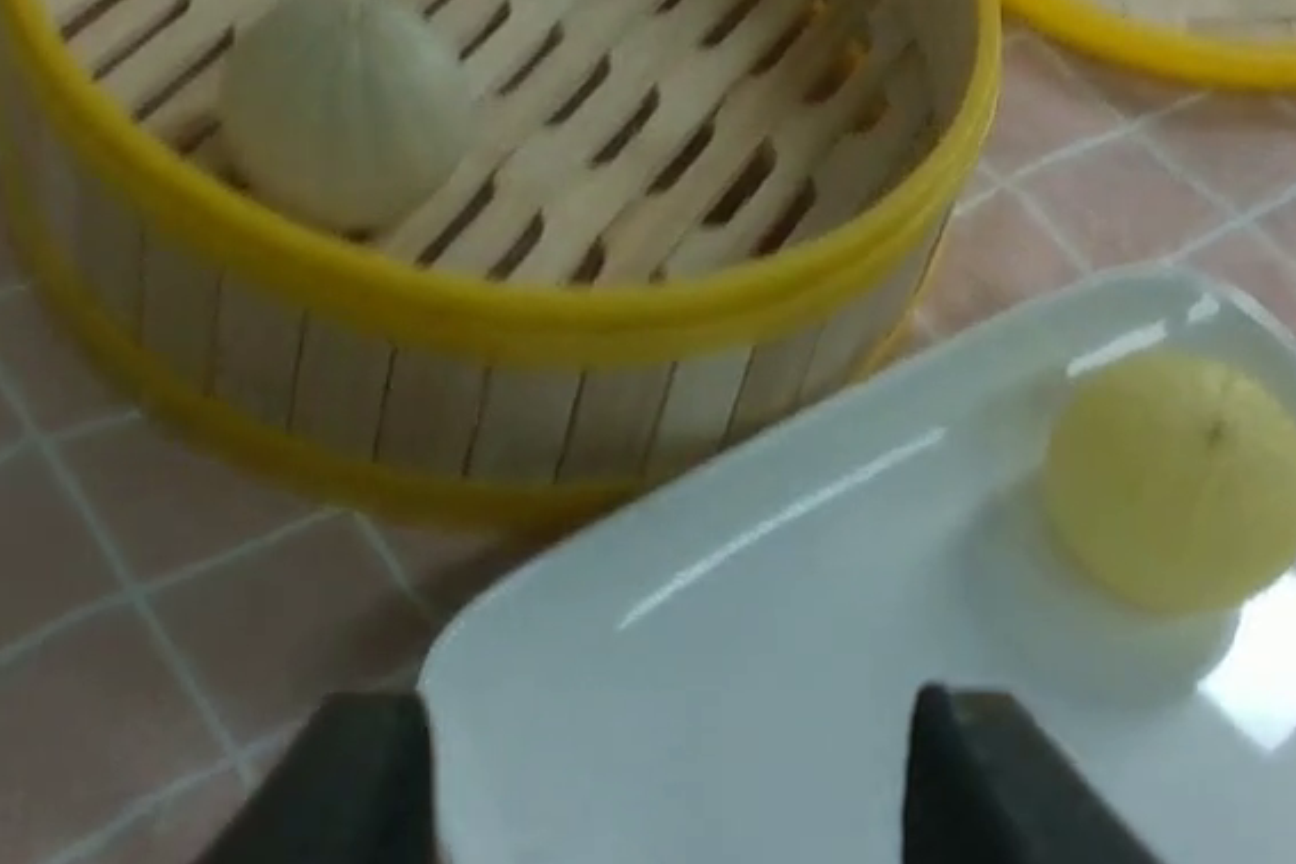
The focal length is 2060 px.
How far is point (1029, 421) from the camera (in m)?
0.444
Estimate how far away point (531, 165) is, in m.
0.442
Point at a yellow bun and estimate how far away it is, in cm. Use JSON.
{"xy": [1180, 478], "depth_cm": 40.4}
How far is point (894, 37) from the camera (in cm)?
48.6
